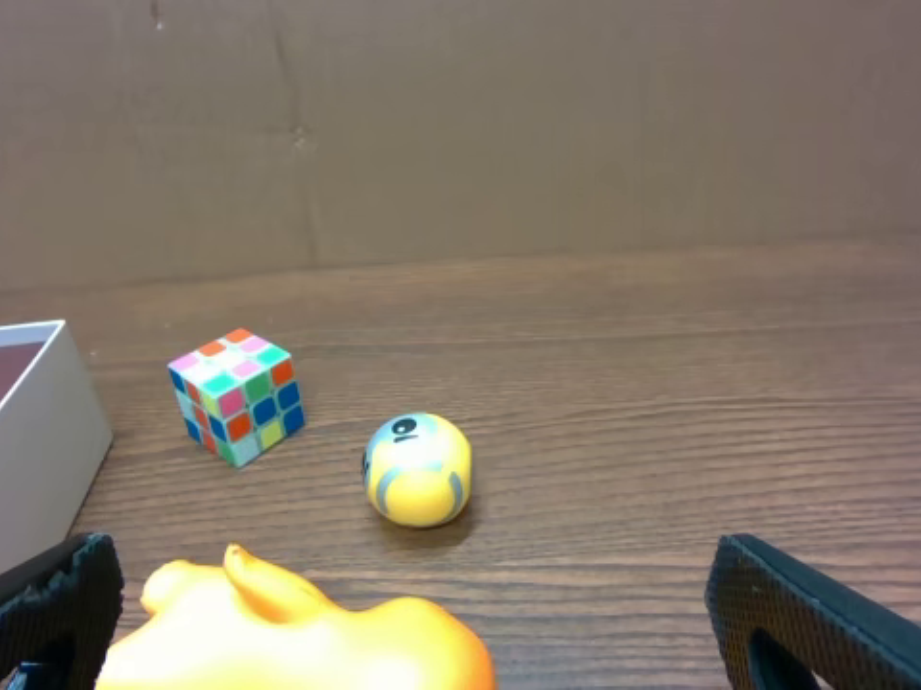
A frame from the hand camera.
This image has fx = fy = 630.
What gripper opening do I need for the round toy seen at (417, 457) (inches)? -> It's about 2.1 in across.
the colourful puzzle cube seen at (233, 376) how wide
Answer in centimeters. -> 7.7 cm, roughly.
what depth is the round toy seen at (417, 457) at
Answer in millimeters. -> About 301 mm from the camera.
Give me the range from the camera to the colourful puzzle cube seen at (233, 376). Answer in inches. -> 14.5 in from the camera.
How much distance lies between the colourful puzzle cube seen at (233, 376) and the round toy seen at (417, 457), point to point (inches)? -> Looks like 5.1 in.
